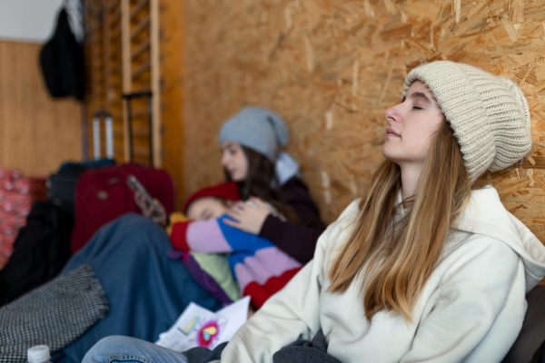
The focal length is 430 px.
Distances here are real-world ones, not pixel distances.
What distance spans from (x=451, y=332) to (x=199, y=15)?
8.22ft

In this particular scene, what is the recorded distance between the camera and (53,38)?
4070mm

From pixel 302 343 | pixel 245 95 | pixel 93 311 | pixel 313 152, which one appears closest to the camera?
pixel 302 343

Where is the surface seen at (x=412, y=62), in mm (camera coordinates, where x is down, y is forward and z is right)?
(-365, 1303, 429)

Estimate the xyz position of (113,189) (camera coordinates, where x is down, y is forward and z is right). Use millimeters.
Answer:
(35, 1947, -724)

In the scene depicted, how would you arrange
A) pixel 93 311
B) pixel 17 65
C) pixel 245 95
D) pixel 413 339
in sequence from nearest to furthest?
pixel 413 339
pixel 93 311
pixel 245 95
pixel 17 65

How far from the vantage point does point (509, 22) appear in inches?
40.8

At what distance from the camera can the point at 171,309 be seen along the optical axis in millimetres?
1447

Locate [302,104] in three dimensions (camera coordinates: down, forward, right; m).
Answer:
(-0.34, 1.86, 0.13)

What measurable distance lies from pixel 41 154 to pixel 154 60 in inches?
102

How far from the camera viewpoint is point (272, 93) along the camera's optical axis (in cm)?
206

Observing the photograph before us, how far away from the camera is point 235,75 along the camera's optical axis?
2369 millimetres

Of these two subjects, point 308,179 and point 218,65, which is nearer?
point 308,179

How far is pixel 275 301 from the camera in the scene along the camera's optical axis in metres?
1.14

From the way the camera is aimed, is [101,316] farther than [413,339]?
Yes

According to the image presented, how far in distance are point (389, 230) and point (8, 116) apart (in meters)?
4.66

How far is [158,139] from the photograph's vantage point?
292cm

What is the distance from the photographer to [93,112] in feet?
14.8

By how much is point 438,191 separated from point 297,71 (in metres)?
1.11

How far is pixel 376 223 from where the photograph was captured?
1.04 metres

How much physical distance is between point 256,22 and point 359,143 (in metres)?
0.95

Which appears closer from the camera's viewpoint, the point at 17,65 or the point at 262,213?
the point at 262,213

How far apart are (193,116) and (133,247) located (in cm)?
159
